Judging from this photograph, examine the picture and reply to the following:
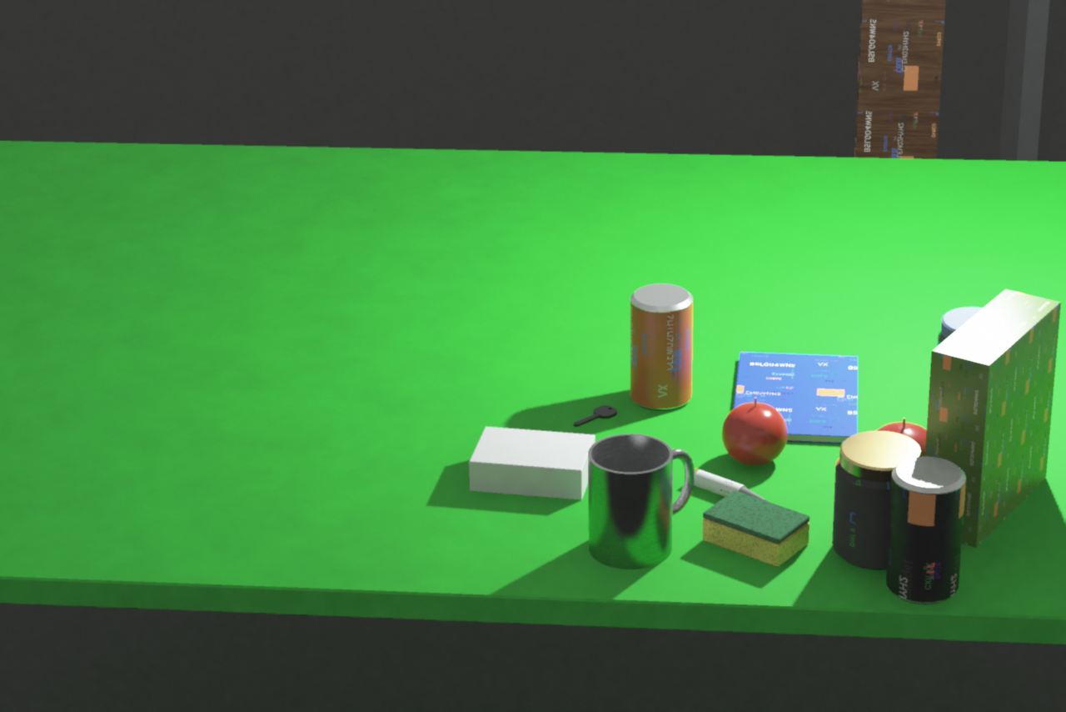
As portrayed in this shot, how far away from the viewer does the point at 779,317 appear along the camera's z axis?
2738mm

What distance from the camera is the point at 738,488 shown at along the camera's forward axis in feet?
7.697

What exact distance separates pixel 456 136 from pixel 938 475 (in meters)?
3.336

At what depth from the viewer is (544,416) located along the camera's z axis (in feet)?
8.288

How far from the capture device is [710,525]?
7.455 feet

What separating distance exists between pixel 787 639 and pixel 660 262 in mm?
830

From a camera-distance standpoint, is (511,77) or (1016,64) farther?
(511,77)

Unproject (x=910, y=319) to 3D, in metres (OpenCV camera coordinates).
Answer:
(0.431, -0.041, 2.726)

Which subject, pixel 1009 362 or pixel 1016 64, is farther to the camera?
pixel 1016 64

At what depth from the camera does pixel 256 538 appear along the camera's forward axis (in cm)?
230.7

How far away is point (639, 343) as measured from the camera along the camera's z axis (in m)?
2.505

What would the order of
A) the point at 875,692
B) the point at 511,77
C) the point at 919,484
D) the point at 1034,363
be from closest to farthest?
the point at 919,484
the point at 1034,363
the point at 875,692
the point at 511,77

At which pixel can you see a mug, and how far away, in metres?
(634,499), 2.210 metres

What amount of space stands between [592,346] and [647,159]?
57.8cm

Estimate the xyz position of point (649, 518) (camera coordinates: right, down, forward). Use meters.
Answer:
(0.108, 0.151, 2.222)

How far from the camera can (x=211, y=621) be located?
356.1cm

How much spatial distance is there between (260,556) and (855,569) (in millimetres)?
564

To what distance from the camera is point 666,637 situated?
350.0cm
